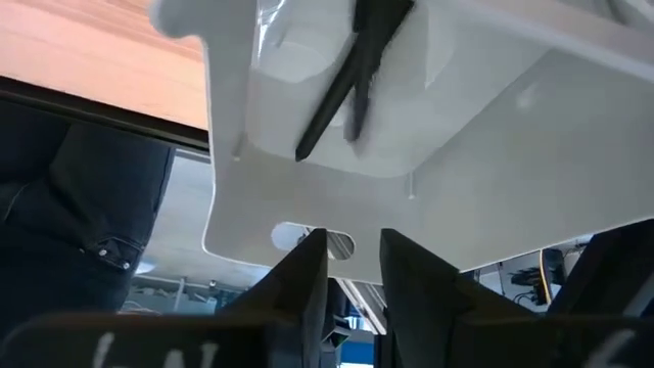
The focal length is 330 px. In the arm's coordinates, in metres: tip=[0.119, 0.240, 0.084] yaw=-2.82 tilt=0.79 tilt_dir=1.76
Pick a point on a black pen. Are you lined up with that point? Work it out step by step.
Black pen: pixel (346, 76)
Spot straight below the gripper: (377, 47)
Gap right in the picture ≈ -0.012 m
Gap up in the picture ≈ -0.018 m
Picture right, in the arm's axes = (cos(yaw), sin(yaw)) = (cos(-2.82), sin(-2.82)) = (-0.949, -0.316)
Picture up, in the arm's axes = (-sin(yaw), cos(yaw)) = (0.316, -0.949)
Move = gap right × picture right + gap up × picture up = -0.012 × (-0.949, -0.316) + (-0.018) × (0.316, -0.949) = (0.006, 0.021) m
Goal = tip + move = (0.119, 0.240) + (0.006, 0.021) = (0.125, 0.261) m
Length of the move = √(0.006² + 0.021²) = 0.022 m
Lined up (within 0.02 m)? 0.022 ≥ 0.02, so no
